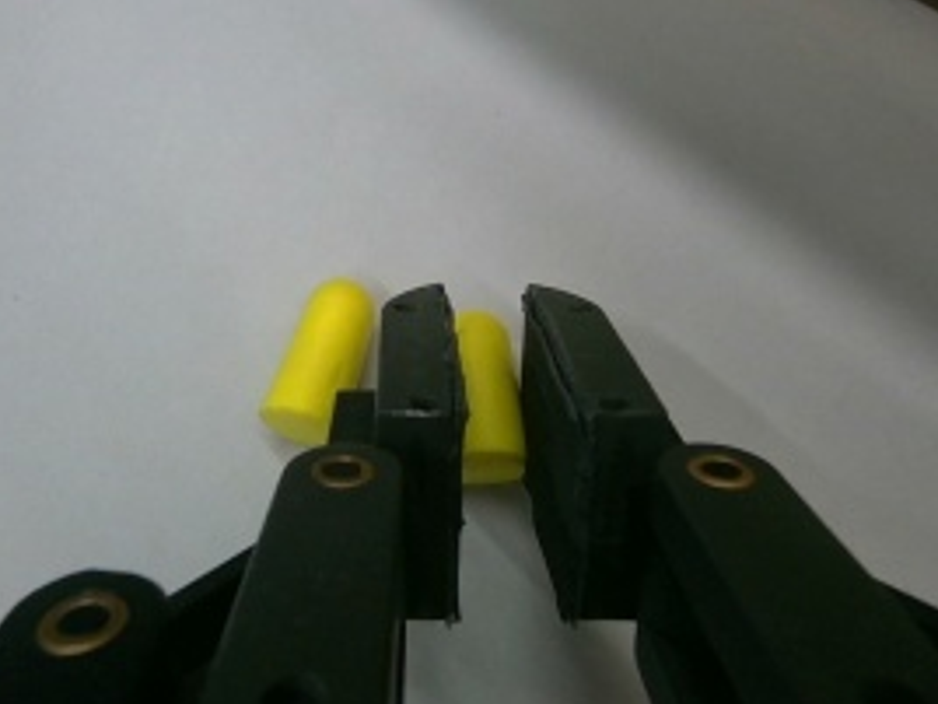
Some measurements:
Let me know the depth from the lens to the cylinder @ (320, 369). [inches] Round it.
4 in, roughly.
